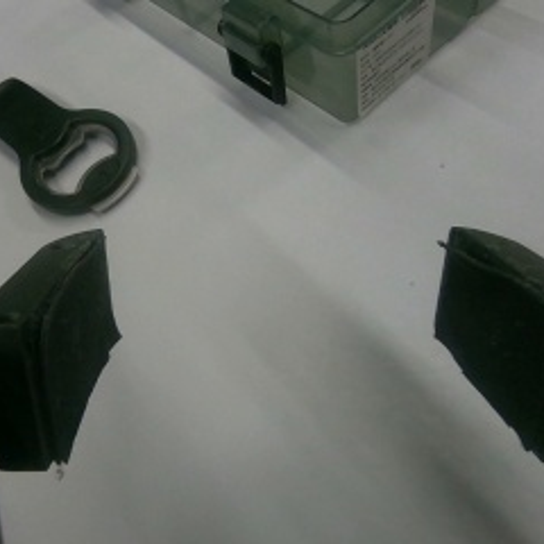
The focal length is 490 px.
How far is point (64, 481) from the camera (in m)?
0.132
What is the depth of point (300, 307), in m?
0.144
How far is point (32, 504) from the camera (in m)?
0.132
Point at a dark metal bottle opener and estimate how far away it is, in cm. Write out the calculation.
Pixel: (41, 130)
Edge pixels: (21, 177), (89, 110)
Size in pixels = sqrt((89 - 21)^2 + (177 - 110)^2) = 95 px
Actual size ≈ 3.7 cm
Distance = focal length * actual size / size in pixels = 490 * 3.7 / 95 = 19.1 cm
